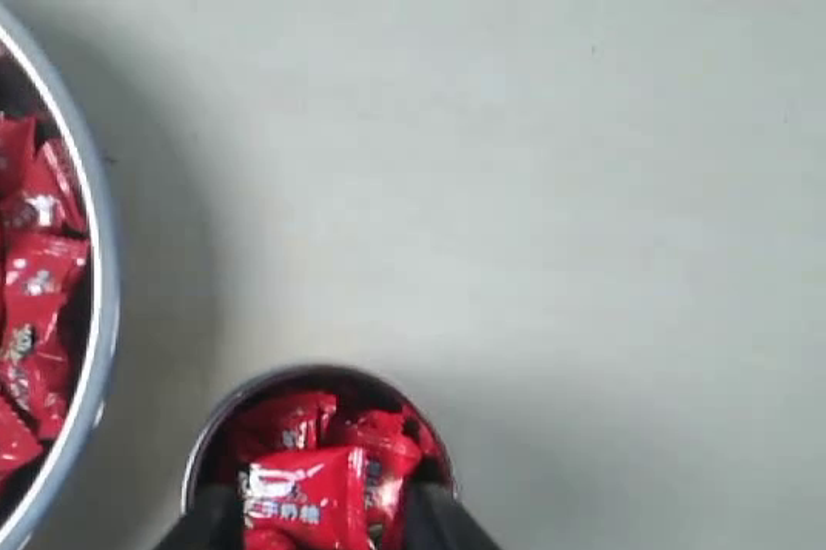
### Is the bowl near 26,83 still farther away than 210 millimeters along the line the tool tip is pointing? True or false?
false

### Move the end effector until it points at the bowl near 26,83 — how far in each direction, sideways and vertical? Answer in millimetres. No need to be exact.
The sideways and vertical offset from the gripper's axis to the bowl near 26,83 is 89 millimeters to the left and 63 millimeters up.

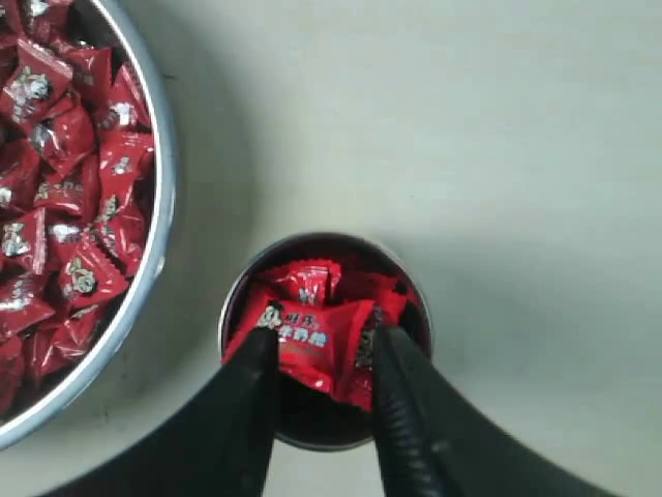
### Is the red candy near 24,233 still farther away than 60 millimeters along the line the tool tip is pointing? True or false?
true

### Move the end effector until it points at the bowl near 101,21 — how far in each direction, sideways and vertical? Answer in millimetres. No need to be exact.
The sideways and vertical offset from the gripper's axis to the bowl near 101,21 is 92 millimeters to the left and 77 millimeters up.

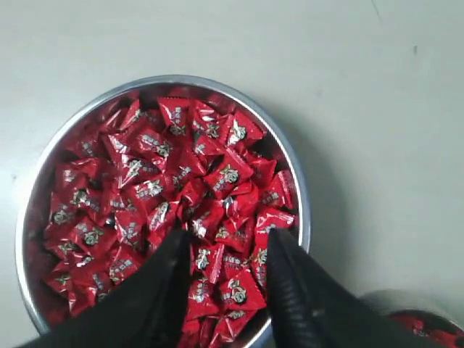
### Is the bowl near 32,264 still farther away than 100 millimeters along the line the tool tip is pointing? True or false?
true

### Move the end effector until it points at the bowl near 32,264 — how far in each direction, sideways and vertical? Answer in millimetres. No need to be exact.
The sideways and vertical offset from the gripper's axis to the bowl near 32,264 is 154 millimeters to the left and 105 millimeters down.

